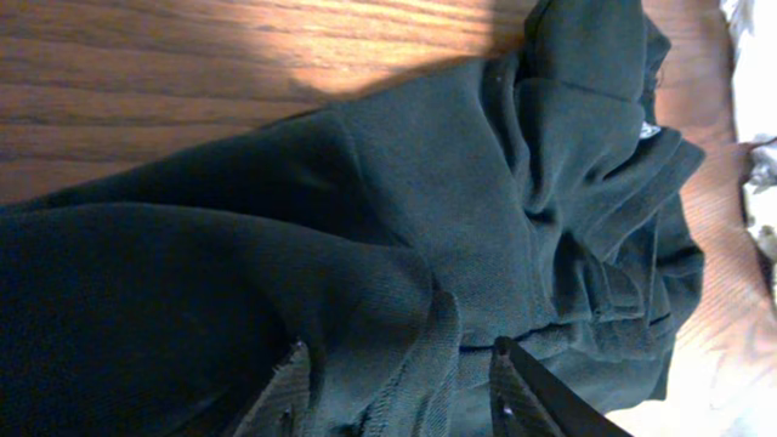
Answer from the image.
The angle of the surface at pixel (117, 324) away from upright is 73 deg.
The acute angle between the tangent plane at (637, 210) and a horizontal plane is 31 deg.
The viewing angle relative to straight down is 31 deg.
